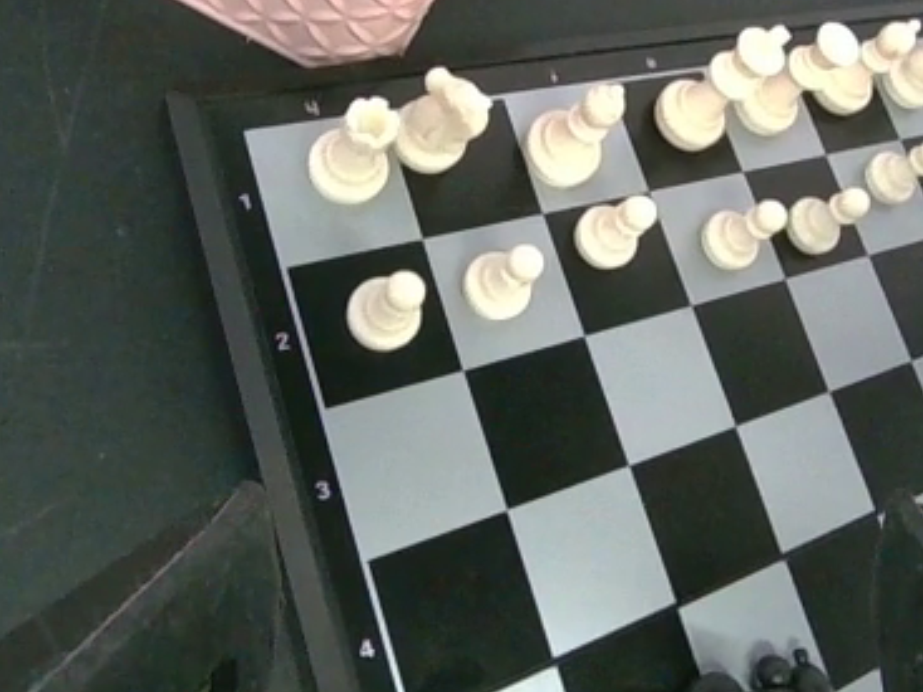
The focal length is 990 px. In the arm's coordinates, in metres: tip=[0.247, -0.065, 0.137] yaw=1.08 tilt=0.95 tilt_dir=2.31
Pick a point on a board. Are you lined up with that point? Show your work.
Board: pixel (574, 507)
Spot straight below the gripper: (329, 606)
Gap right in the picture ≈ 0.052 m
Gap up in the picture ≈ 0.022 m
Picture right, in the arm's axes = (cos(yaw), sin(yaw)) = (cos(1.08), sin(1.08)) = (0.471, 0.882)
Picture up, in the arm's axes = (-sin(yaw), cos(yaw)) = (-0.882, 0.471)
Move = gap right × picture right + gap up × picture up = 0.052 × (0.471, 0.882) + 0.022 × (-0.882, 0.471) = (0.005, 0.056) m
Target = tip + move = (0.247, -0.065) + (0.005, 0.056) = (0.252, -0.009) m
Distance to move = √(0.005² + 0.056²) = 0.056 m
Lined up (within 0.02 m)? 0.056 ≥ 0.02, so no
